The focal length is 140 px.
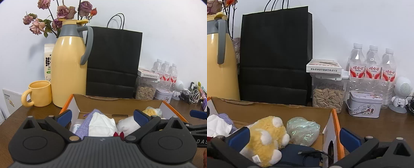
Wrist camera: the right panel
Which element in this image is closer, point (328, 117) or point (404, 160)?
point (404, 160)

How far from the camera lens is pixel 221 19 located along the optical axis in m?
0.293

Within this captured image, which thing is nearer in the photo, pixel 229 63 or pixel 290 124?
pixel 290 124

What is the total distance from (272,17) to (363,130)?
0.443m

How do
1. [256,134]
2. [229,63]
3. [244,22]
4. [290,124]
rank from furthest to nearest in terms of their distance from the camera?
[244,22] → [229,63] → [290,124] → [256,134]

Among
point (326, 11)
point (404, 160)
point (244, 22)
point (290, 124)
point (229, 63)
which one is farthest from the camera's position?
point (326, 11)

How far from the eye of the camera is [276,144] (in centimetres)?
17.6

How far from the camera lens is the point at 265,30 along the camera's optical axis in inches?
17.02

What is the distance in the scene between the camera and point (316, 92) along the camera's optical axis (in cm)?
43.5

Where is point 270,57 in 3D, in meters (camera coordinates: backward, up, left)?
(-0.447, 0.091, 0.131)

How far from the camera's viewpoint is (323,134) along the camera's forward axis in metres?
0.306

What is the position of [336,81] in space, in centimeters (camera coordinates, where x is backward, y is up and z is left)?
(-41.2, 0.8, -7.8)

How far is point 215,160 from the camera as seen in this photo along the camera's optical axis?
49 millimetres

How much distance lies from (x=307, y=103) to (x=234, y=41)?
1.172ft

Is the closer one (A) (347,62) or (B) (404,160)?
(B) (404,160)

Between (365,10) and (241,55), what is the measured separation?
1.637 ft

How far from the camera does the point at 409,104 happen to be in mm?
474

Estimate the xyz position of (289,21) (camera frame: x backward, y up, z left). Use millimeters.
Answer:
(-407, 197, 61)

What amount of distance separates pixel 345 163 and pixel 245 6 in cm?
67.8

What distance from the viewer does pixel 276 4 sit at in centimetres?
50.1

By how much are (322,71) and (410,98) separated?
40.5 cm

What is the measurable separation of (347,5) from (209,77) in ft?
1.760

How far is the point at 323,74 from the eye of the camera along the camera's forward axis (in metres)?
0.399
